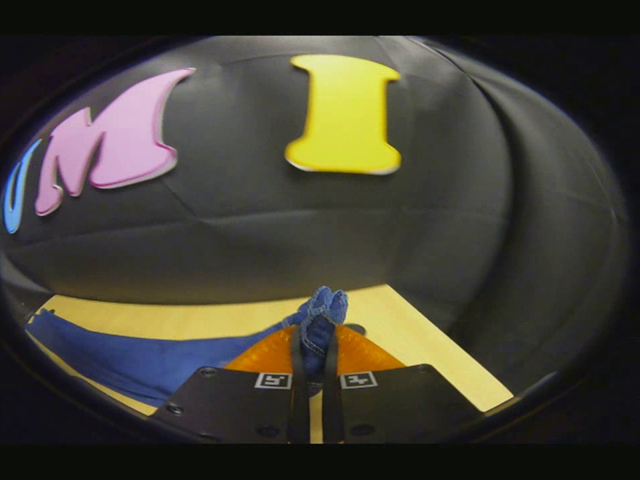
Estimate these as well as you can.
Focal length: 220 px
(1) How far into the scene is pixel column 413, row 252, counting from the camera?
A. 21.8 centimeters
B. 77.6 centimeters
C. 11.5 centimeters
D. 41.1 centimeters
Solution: D
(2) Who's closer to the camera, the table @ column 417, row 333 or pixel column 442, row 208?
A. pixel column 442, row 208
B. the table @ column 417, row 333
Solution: B
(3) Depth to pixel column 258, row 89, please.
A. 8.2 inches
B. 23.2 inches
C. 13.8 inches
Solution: A
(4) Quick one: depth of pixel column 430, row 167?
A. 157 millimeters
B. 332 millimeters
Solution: B
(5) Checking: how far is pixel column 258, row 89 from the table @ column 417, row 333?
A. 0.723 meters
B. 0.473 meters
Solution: B
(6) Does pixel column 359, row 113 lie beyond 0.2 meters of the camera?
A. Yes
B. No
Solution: A
